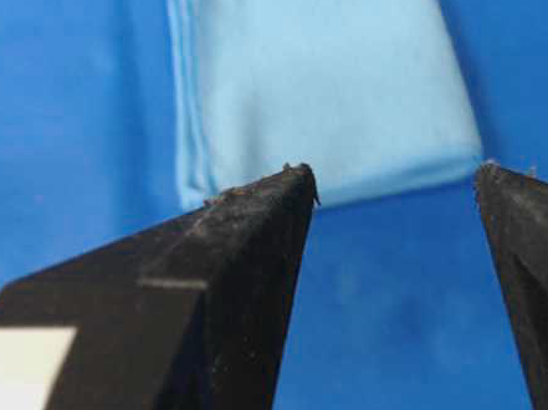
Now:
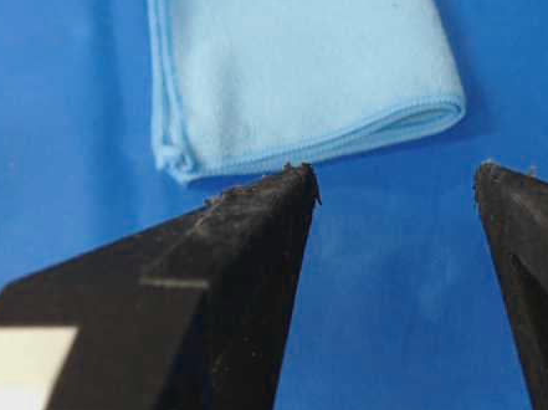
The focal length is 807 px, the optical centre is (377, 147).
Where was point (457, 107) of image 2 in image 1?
[474, 157]
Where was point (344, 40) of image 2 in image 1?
[365, 85]
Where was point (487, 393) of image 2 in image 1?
out of view
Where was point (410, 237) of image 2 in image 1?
[427, 284]
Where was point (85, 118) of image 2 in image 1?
[110, 153]
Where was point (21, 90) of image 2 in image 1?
[48, 122]
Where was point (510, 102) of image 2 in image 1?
[525, 151]
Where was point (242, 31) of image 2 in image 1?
[266, 72]
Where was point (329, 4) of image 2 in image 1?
[351, 48]
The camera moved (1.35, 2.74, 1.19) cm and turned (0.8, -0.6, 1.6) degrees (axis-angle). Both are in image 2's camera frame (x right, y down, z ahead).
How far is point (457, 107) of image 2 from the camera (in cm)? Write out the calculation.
In image 1: (474, 157)
Lens distortion: small
Corrected for the turn = (474, 157) rotated by (-0.8, 0.6, -1.6) degrees = (483, 165)
Parallax in y = 165 - 107 = 58 px
Pixels from centre = 165 - 147 = 18 px
Depth = (focal length * move down - pixels from centre * move ahead) / parallax = (807 * 2.74 - 18 * 1.19) / 58 = (2211.18 - 21.42) / 58 = 2189.76 / 58 = 37.8 cm
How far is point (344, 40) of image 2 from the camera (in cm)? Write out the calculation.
In image 1: (365, 85)
Lens distortion: small
Corrected for the turn = (365, 85) rotated by (-0.8, 0.6, -1.6) degrees = (372, 97)
Parallax in y = 97 - 40 = 57 px
Pixels from centre = 97 - 147 = -50 px
Depth = (focal length * move down - pixels from centre * move ahead) / parallax = (807 * 2.74 - (-50) * 1.19) / 57 = (2211.18 - (-59.5)) / 57 = 2270.68 / 57 = 39.8 cm
